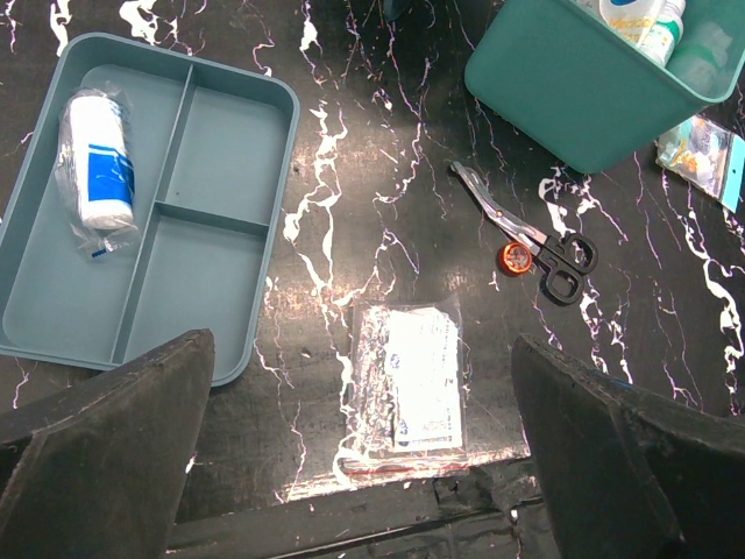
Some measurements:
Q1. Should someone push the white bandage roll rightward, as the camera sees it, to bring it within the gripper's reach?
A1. yes

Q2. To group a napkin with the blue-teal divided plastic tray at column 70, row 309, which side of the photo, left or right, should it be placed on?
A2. left

